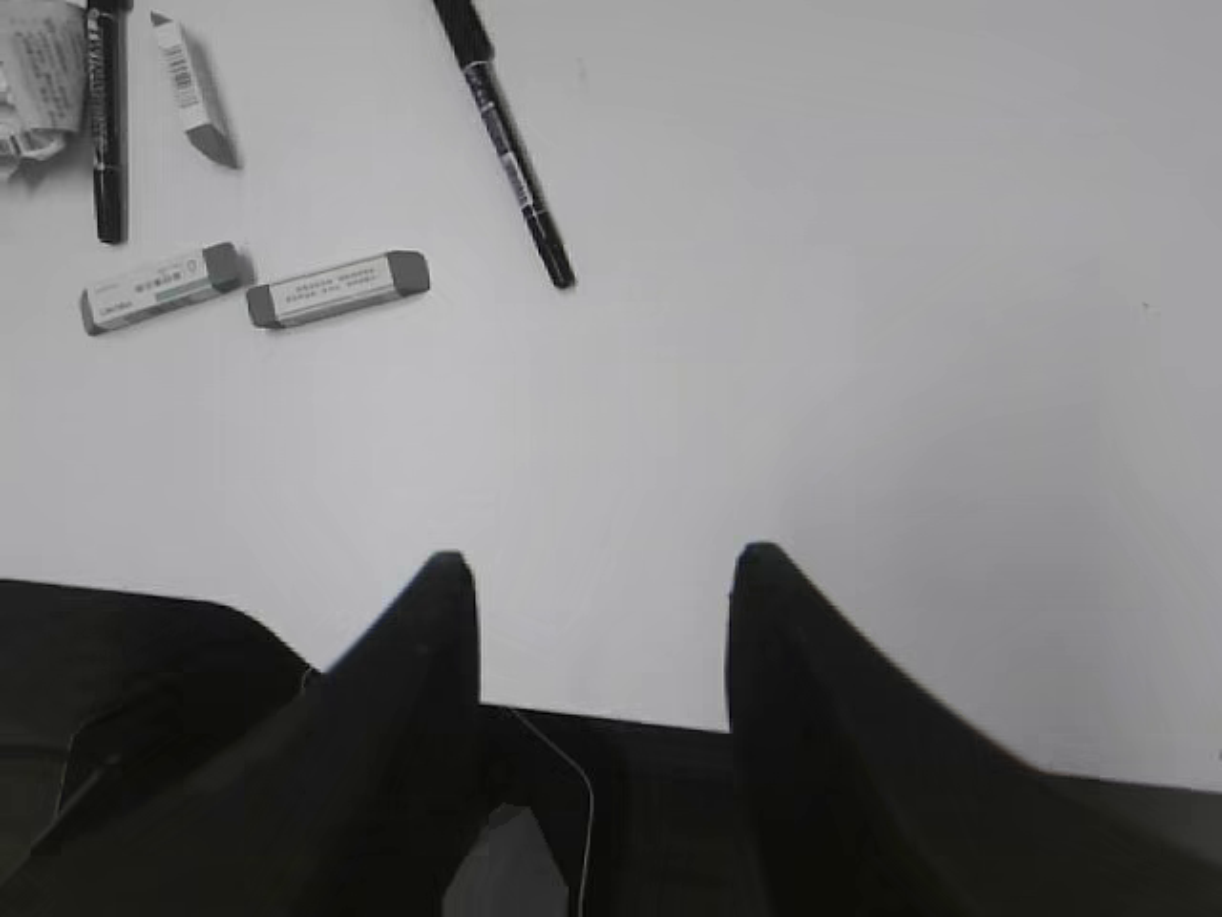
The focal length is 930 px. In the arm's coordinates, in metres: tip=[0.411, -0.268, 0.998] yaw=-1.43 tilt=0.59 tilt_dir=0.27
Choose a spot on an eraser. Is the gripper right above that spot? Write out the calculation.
Eraser: pixel (392, 276)
Spot straight below the gripper: (646, 585)
Error right in the image ≈ -0.088 m
Error up in the image ≈ 0.111 m
Image right, in the arm's axes = (cos(yaw), sin(yaw)) = (cos(-1.43), sin(-1.43)) = (0.140, -0.990)
Image up, in the arm's axes = (-sin(yaw), cos(yaw)) = (0.990, 0.140)
Move = error right * image right + error up * image up = -0.088 * (0.140, -0.990) + 0.111 * (0.990, 0.140) = (0.098, 0.103) m
Goal = tip + move = (0.411, -0.268) + (0.098, 0.103) = (0.509, -0.165) m
Length of the move = sqrt(0.098^2 + 0.103^2) = 0.142 m
Lined up (within 0.02 m)? 0.142 >= 0.02, so no
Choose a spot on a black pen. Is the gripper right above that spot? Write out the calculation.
Black pen: pixel (472, 48)
Spot straight below the gripper: (646, 585)
Error right in the image ≈ -0.061 m
Error up in the image ≈ 0.198 m
Image right, in the arm's axes = (cos(yaw), sin(yaw)) = (cos(-1.43), sin(-1.43)) = (0.140, -0.990)
Image up, in the arm's axes = (-sin(yaw), cos(yaw)) = (0.990, 0.140)
Move = error right * image right + error up * image up = -0.061 * (0.140, -0.990) + 0.198 * (0.990, 0.140) = (0.187, 0.088) m
Goal = tip + move = (0.411, -0.268) + (0.187, 0.088) = (0.598, -0.180) m
Length of the move = sqrt(0.187^2 + 0.088^2) = 0.207 m
Lined up (within 0.02 m)? 0.207 >= 0.02, so no
